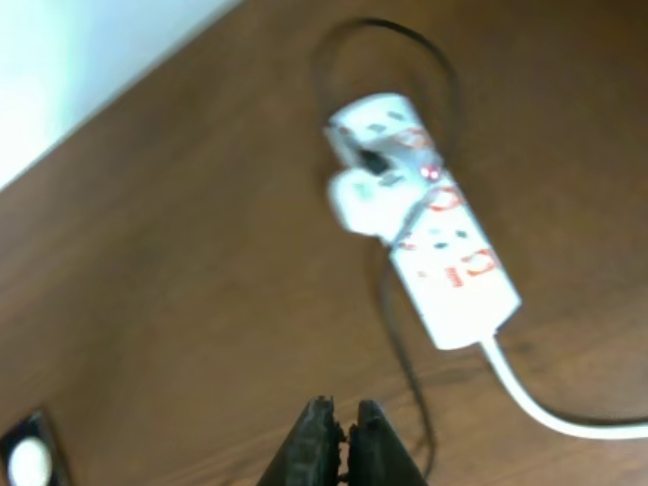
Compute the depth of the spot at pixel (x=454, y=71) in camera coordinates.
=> ~39.7cm
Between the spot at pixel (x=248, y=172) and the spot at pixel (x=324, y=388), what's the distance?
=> ~21.0cm
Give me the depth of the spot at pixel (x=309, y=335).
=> ~41.3cm
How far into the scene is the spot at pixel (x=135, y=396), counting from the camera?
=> ~47.4cm
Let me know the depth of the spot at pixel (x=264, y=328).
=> ~43.0cm
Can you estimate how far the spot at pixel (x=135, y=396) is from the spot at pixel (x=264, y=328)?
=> ~15.6cm
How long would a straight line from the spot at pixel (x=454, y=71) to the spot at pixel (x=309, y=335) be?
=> ~25.4cm
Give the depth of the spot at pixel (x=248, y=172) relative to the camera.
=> ~46.1cm
